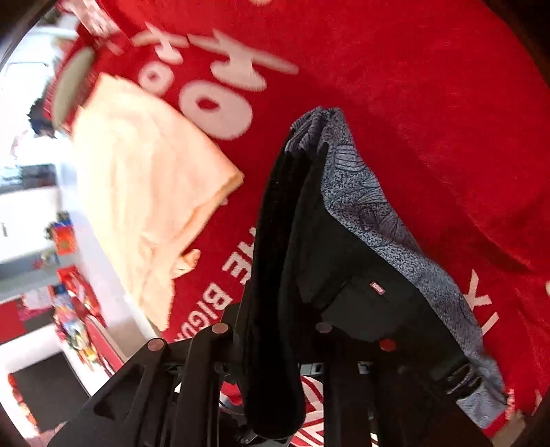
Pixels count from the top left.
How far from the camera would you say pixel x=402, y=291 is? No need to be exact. 0.17 m
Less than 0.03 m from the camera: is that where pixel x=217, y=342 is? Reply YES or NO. NO
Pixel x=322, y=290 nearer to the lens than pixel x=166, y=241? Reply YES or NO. YES
